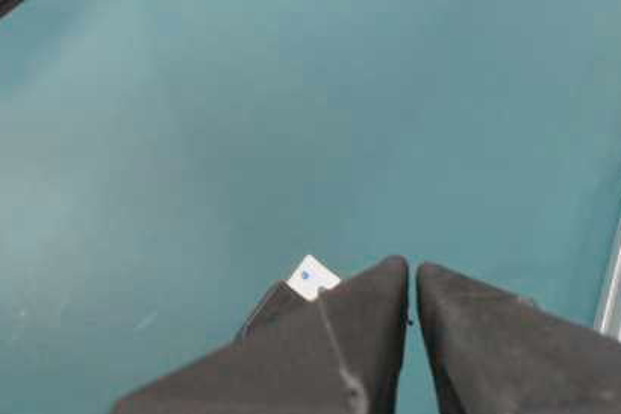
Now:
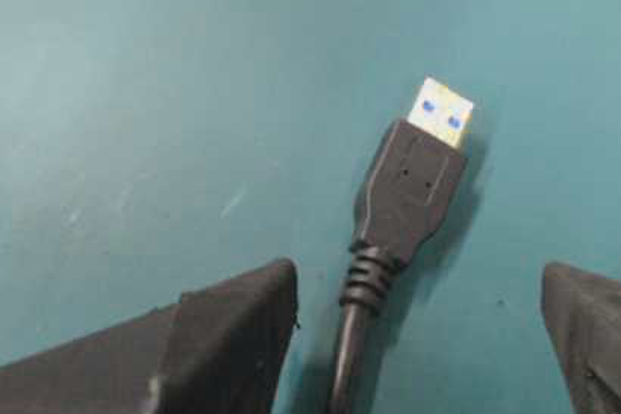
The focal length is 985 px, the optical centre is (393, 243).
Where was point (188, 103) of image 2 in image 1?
[127, 244]
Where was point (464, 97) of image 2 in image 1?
[333, 273]
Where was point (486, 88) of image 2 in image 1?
[357, 268]
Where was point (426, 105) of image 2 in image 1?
[303, 274]
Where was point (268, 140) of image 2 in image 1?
[182, 280]
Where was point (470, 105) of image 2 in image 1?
[338, 279]
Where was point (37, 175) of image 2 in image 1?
[1, 278]
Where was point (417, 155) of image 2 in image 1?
[288, 309]
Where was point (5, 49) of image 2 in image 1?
out of view
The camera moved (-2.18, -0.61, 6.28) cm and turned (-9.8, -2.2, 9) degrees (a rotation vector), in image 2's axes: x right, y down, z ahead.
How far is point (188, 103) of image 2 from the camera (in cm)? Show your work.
In image 1: (127, 244)
Lens distortion: small
Without the rotation = (127, 244) rotated by (9.8, 2.2, -9) degrees = (155, 114)
Parallax in x = 155 - 188 = -33 px
Pixels from centre = 155 - 393 = -238 px
Depth = (focal length * move right - pixels from centre * move ahead) / parallax = (985 * (-2.18) - (-238) * 6.28) / (-33) = (-2147.3 - (-1494.64)) / (-33) = -652.66 / (-33) = 19.8 cm
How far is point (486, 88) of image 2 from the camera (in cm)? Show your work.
In image 1: (357, 268)
Lens distortion: small
Without the rotation = (357, 268) rotated by (9.8, 2.2, -9) degrees = (386, 102)
Parallax in x = 386 - 486 = -100 px
Pixels from centre = 386 - 393 = -7 px
Depth = (focal length * move right - pixels from centre * move ahead) / parallax = (985 * (-2.18) - (-7) * 6.28) / (-100) = (-2147.3 - (-43.96)) / (-100) = -2103.34 / (-100) = 21.0 cm
